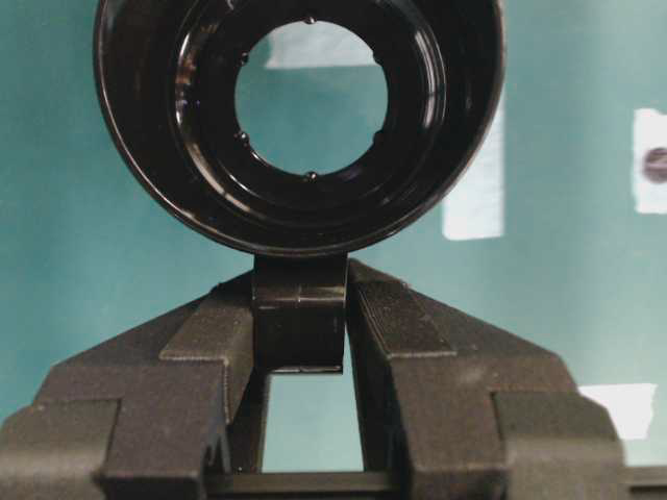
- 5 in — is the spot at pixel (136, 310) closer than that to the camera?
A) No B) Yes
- A) No
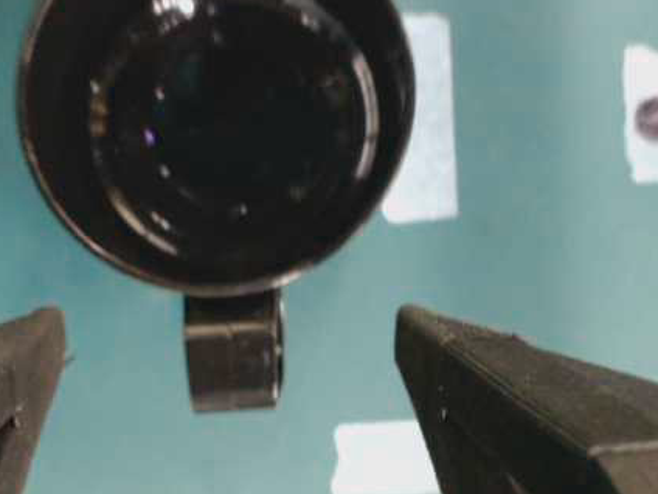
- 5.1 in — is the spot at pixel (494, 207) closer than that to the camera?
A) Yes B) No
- B) No
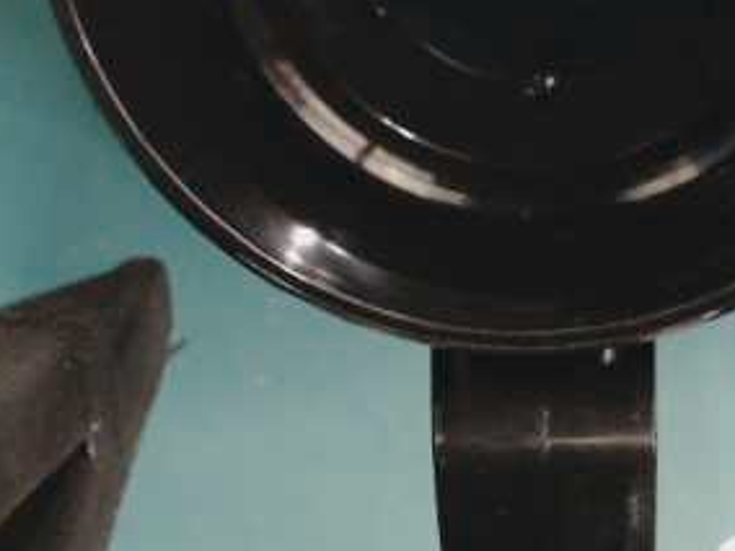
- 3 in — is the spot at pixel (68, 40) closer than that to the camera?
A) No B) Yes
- A) No
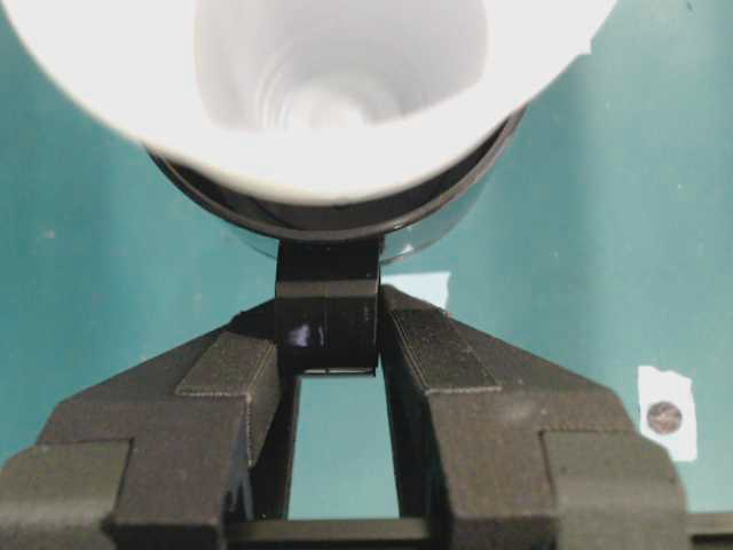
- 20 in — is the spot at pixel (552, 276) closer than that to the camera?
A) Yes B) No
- A) Yes
